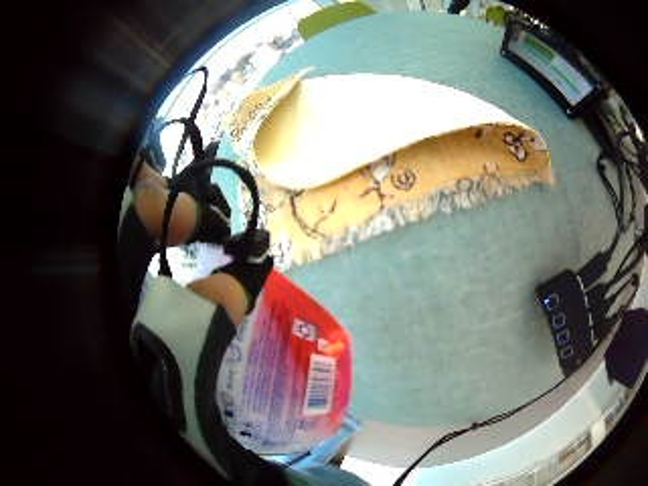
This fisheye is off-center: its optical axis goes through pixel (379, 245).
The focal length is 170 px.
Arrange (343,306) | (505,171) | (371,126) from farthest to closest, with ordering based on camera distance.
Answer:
(343,306) → (371,126) → (505,171)

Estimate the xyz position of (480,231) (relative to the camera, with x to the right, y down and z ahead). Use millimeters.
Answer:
(77, -10, 111)

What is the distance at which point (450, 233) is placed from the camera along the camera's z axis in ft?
0.387

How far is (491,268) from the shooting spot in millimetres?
111

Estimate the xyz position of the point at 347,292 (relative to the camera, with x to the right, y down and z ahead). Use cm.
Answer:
(-3.0, 4.4, 14.8)

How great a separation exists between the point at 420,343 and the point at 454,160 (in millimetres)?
158

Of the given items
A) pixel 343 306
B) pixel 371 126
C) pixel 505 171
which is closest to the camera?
pixel 505 171

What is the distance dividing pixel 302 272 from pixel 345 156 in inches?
4.78

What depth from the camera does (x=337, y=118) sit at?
13.0 centimetres

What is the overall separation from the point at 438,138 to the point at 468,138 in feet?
0.083

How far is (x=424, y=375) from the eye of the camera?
134mm

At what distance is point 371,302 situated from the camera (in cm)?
14.2

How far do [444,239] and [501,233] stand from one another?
4.7 centimetres

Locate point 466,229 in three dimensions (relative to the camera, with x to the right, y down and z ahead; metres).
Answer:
(0.065, -0.011, 0.114)

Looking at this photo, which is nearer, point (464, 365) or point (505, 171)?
point (505, 171)

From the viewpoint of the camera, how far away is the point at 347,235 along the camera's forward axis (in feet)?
0.460

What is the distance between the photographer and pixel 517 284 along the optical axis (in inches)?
4.11

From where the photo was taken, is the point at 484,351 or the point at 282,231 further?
the point at 282,231

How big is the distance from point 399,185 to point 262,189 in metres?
0.169

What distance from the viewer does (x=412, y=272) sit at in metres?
0.129

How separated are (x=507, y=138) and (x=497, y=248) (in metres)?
0.093

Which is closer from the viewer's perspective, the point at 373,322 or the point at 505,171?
the point at 505,171

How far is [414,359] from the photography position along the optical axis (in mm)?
135
